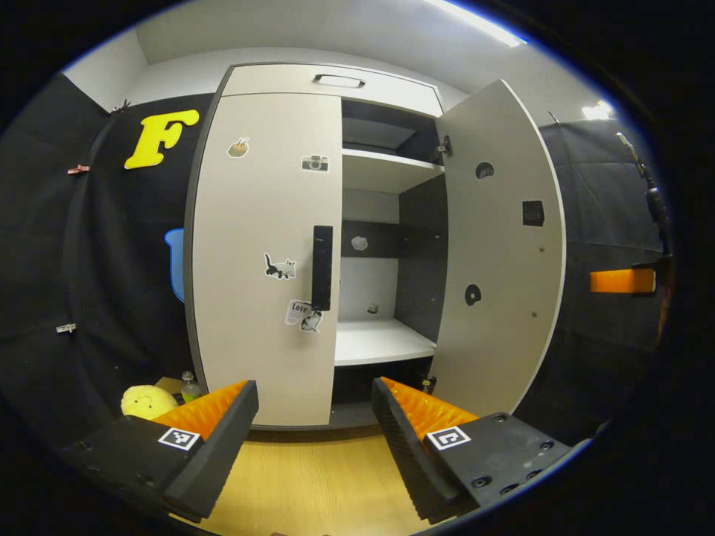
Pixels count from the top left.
**What's the distance to the small bottle at (189, 387) from the camera position?
A. 94cm
B. 45cm**
B

**Which of point (227, 441) and point (291, 211) is the camera farther from?
A. point (227, 441)
B. point (291, 211)**
B

**Say which is more distant from the camera: point (357, 129) or the black handle at (322, 266).
A. the black handle at (322, 266)
B. point (357, 129)**
B

**depth from camera for the yellow plush toy at (146, 402)
A. 74cm
B. 36cm**
B

